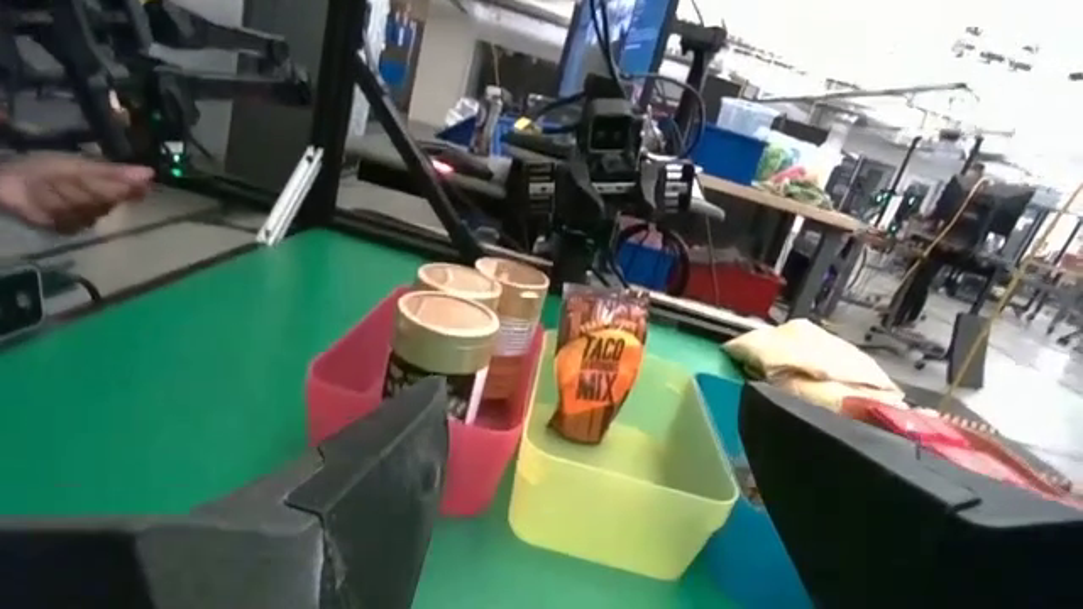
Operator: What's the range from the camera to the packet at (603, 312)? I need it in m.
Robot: 0.385
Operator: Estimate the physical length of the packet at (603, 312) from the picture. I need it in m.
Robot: 0.116
